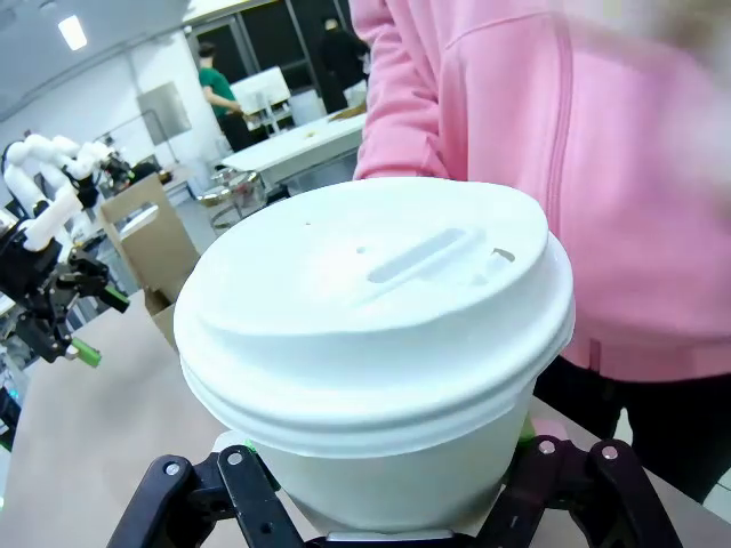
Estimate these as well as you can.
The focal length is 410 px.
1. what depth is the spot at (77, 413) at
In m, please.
0.470 meters.
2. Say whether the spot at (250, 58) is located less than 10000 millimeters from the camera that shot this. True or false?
true
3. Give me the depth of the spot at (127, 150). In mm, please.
It's about 4784 millimeters away.
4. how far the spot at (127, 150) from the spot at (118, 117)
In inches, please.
Just about 19.3 inches.
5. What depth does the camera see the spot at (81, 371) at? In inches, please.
Estimated at 22.3 inches.
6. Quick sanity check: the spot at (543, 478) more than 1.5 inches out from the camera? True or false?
true
